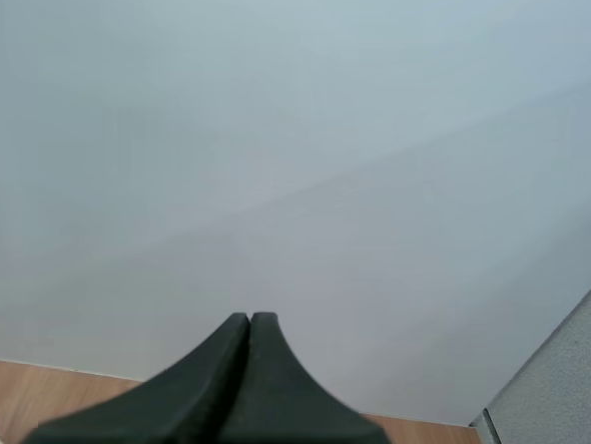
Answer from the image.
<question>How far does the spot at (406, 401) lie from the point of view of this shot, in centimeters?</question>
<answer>57.7</answer>
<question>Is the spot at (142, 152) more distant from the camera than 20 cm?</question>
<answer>yes</answer>
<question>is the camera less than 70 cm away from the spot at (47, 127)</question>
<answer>yes</answer>
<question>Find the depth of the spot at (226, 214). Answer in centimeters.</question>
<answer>39.6</answer>
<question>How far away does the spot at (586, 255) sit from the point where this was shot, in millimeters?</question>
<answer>426</answer>
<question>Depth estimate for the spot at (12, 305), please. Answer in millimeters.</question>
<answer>474</answer>
